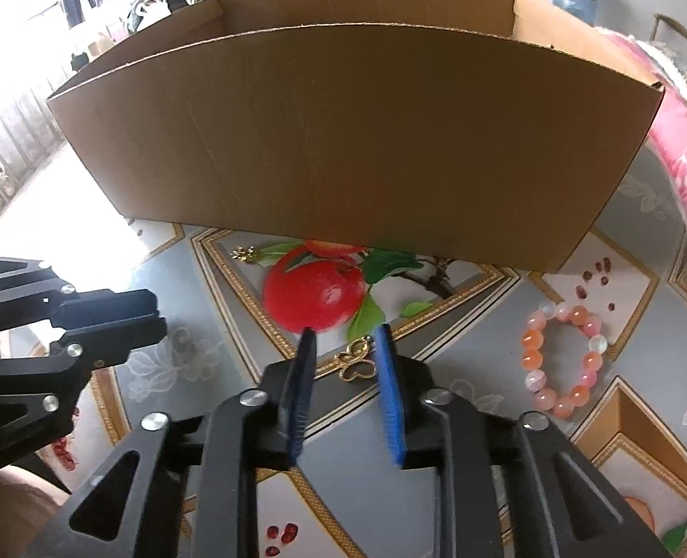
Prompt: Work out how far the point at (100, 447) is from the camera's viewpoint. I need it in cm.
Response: 11.3 centimeters.

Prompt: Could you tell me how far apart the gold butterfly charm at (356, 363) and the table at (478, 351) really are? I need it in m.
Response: 0.052 meters.

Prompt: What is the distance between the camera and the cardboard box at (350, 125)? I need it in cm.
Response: 9.7 centimeters.

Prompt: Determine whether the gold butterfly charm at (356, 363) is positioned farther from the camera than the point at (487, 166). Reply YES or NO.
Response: YES.

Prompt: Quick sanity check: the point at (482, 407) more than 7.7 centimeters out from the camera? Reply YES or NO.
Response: YES.

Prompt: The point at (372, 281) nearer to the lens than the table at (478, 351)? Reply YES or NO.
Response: NO.

